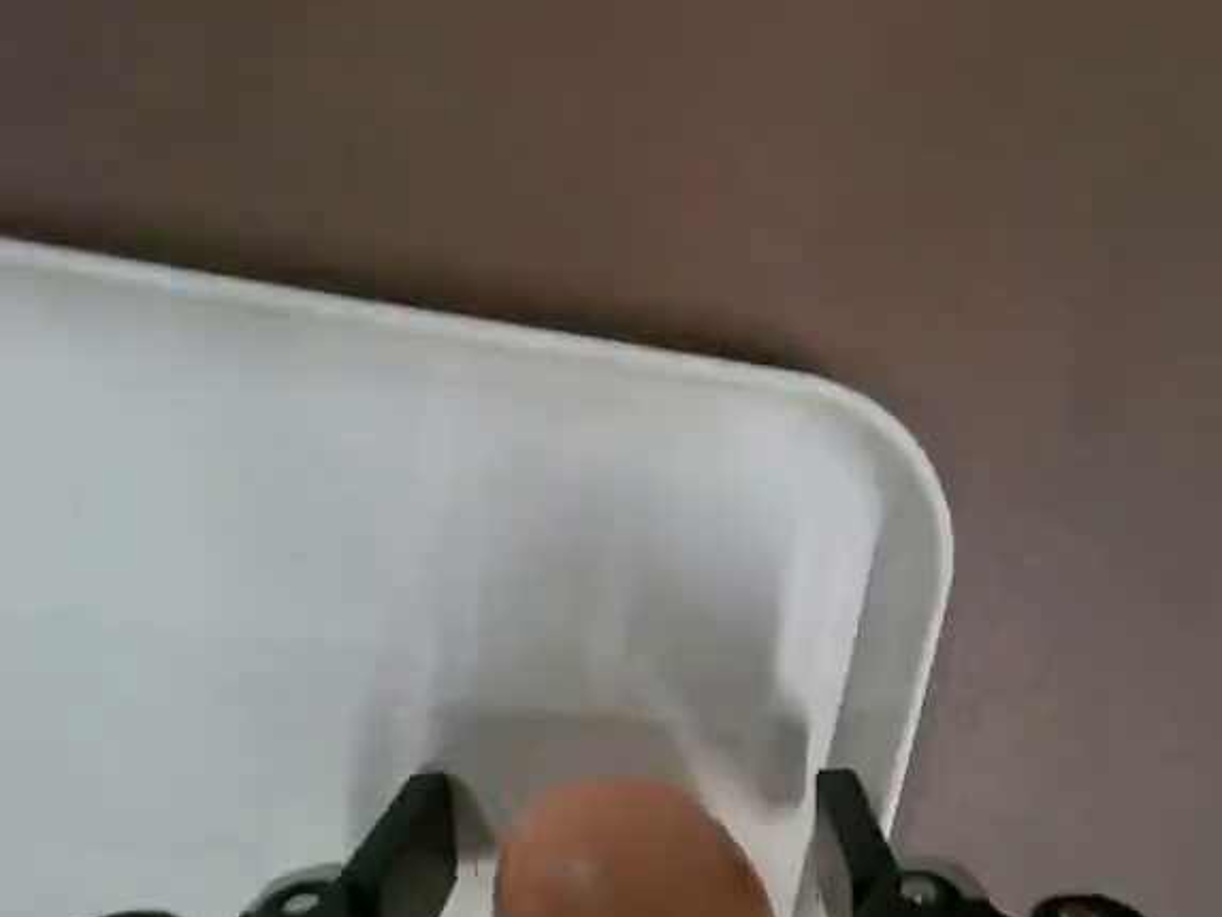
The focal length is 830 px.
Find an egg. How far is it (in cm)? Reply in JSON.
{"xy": [632, 907], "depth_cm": 12.7}
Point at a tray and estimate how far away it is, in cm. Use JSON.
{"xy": [329, 544], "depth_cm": 14.2}
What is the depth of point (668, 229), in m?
0.14
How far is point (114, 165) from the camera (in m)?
0.13
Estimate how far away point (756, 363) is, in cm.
14.8
